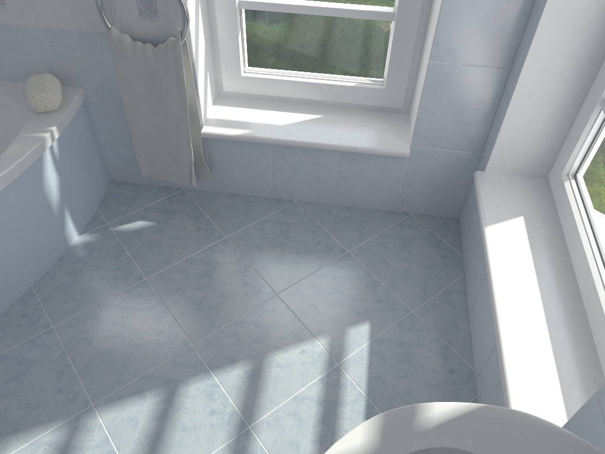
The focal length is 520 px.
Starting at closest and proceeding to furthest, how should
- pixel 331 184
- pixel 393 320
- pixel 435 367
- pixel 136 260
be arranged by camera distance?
1. pixel 435 367
2. pixel 393 320
3. pixel 136 260
4. pixel 331 184

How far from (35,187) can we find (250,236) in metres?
0.75

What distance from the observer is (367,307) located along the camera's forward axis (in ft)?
5.92

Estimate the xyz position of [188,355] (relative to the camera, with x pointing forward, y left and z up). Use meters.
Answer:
(1.66, 0.36, -0.41)

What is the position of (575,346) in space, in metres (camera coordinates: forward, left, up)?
(1.33, -0.69, -0.30)

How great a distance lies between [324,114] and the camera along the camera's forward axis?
2.00m

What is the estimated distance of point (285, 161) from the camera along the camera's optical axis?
2.00 m

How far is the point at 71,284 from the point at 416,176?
1306 mm

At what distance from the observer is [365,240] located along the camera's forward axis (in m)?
2.01

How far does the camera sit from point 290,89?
1.99 metres

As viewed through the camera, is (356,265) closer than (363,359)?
No

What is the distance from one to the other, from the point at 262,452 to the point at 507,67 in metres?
1.36

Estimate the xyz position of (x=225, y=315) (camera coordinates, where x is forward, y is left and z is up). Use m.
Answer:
(1.77, 0.26, -0.30)

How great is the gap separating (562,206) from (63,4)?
5.50 feet

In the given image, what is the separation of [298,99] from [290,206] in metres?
0.42

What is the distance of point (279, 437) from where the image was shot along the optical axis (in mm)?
1493

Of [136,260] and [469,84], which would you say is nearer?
[469,84]

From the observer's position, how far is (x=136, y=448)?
4.80 feet

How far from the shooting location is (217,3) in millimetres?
1784

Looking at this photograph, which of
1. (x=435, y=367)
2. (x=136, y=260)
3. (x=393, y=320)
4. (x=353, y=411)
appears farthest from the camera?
(x=136, y=260)

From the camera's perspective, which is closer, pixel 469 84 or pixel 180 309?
pixel 469 84

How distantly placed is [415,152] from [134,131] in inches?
40.4

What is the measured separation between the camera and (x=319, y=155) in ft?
6.44
